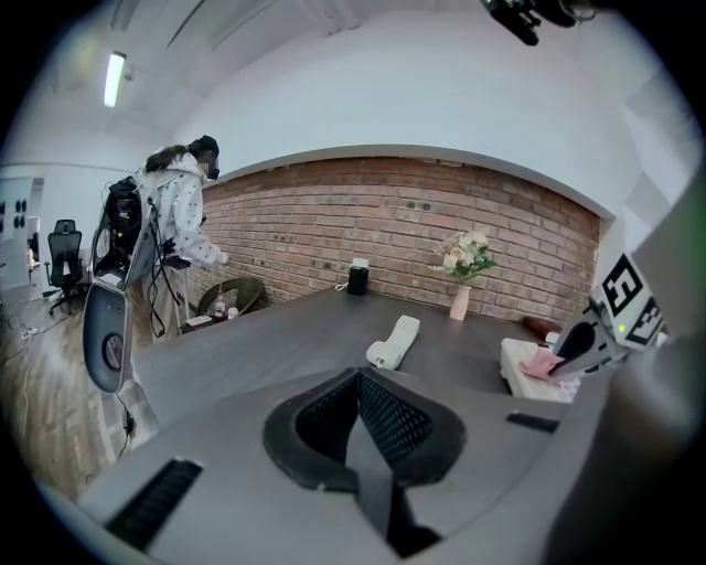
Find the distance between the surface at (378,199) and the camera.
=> 29.6 inches
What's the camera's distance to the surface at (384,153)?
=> 25.7 inches
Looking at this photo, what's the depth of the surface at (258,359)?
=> 8.9 inches
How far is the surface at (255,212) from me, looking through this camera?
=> 40.0 inches
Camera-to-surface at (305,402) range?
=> 2.5 inches
